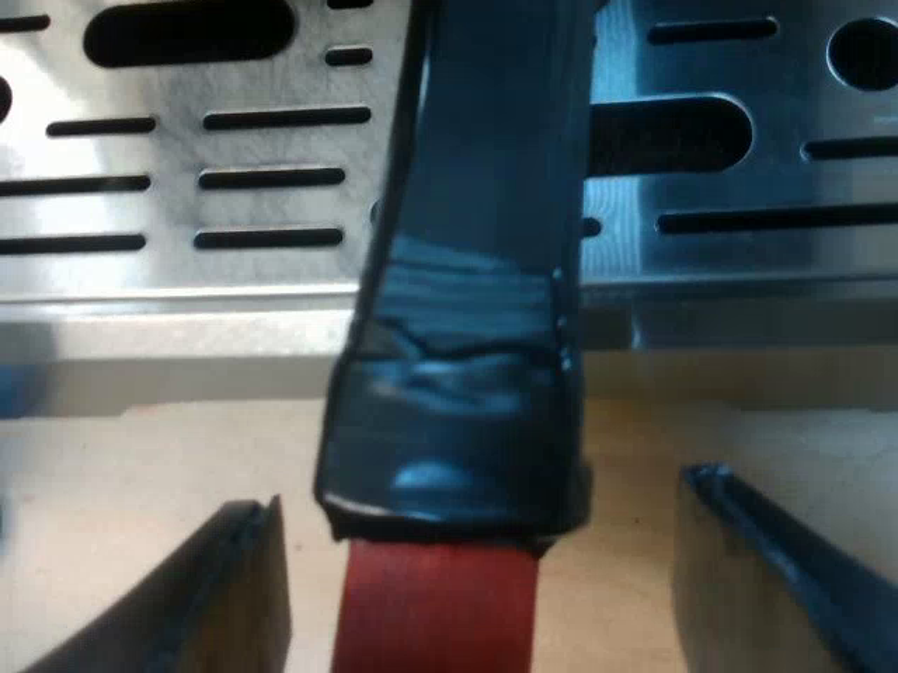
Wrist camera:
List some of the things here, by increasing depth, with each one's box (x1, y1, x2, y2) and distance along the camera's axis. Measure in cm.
1. black and red handle: [316, 0, 595, 673], 8.4 cm
2. perforated metal tray: [0, 0, 898, 411], 21.0 cm

